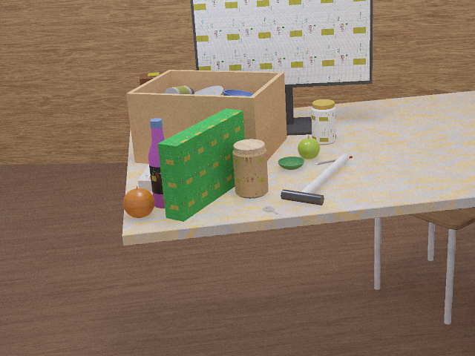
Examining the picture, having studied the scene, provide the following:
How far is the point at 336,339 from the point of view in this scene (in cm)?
284.2

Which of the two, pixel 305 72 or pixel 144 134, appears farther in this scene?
pixel 305 72

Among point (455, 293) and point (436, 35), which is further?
point (436, 35)

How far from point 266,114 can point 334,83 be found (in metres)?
0.37

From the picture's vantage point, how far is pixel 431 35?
14.337ft

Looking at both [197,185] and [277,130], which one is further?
[277,130]

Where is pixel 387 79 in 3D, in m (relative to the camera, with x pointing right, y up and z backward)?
(0.957, 0.630, -4.506)

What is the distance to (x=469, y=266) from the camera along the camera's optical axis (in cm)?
331.1

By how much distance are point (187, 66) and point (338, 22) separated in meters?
2.48

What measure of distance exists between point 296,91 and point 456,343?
2260 mm

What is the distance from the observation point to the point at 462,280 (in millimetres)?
3198

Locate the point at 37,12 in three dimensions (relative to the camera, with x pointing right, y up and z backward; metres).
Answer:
(-1.313, 1.084, -4.620)

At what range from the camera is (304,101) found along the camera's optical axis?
462.7 cm

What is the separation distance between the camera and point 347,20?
2.25 meters

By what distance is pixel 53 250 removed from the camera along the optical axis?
374.8cm

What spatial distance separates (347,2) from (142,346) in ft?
5.21

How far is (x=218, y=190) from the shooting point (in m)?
1.86
